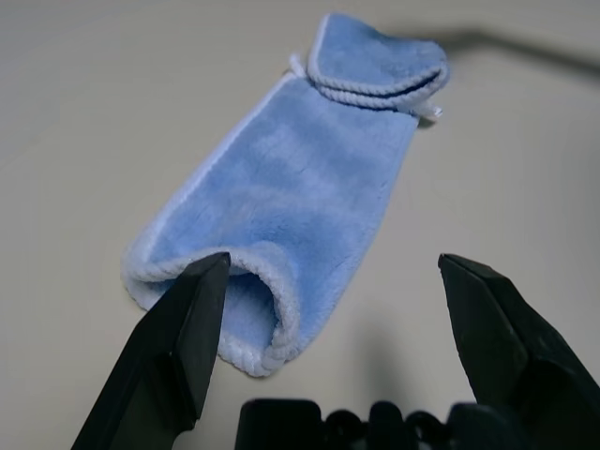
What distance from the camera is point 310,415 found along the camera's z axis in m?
0.063

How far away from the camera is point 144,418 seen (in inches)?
2.79

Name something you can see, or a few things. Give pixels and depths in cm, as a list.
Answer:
- rolled white hem (286,302): 12.4 cm

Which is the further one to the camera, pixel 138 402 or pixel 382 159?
pixel 382 159

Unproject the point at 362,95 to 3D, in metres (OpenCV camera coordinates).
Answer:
(0.036, -0.077, 0.213)

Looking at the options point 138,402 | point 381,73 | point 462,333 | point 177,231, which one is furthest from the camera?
point 381,73

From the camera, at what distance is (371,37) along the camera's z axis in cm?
24.8

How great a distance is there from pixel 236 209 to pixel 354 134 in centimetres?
7.8

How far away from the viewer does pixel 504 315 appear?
0.082 m

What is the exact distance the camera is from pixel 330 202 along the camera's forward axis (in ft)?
0.540

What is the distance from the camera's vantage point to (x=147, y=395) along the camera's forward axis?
72 millimetres

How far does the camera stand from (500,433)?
57 millimetres

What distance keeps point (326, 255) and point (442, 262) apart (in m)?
0.048

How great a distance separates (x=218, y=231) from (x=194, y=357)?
0.075 metres

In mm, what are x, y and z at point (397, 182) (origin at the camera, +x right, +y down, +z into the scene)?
(52, -24, 195)

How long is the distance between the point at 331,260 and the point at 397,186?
0.069m

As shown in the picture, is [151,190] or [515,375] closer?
[515,375]

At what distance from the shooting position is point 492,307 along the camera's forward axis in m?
0.086
